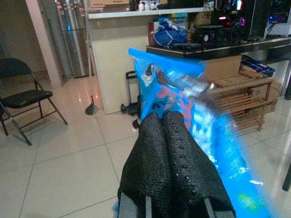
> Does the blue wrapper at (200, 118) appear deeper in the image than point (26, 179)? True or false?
False
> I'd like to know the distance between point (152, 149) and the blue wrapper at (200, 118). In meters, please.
Around 0.073 m
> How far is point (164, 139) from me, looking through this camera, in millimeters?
Around 71 mm
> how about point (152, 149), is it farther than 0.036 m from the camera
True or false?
True
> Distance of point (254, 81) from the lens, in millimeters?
Around 1233 mm
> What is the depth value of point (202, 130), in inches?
Around 5.0 in
